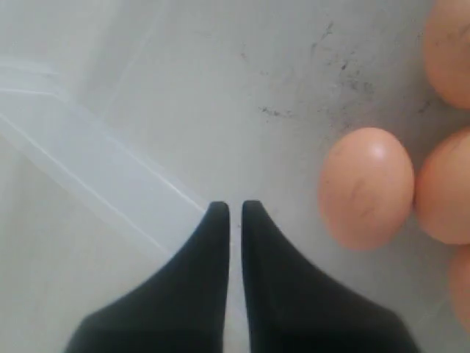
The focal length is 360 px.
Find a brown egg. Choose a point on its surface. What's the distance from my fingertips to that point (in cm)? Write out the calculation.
Where the fingertips would meet: pixel (238, 256), depth ≈ 12.0 cm
Brown egg: pixel (366, 185), depth ≈ 15.5 cm
Forward = object depth - fingertip depth = 15.5 - 12.0 = 3.5 cm
Right of the fingertips ≈ 5.5 cm
Down from the fingertips ≈ -2.1 cm
Distance = √(forward² + right² + down²) = √(3.5² + 5.5² + (-2.1)²) = 6.8 cm
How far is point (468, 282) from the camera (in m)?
0.150
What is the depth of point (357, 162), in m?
0.157
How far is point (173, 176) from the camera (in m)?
0.239
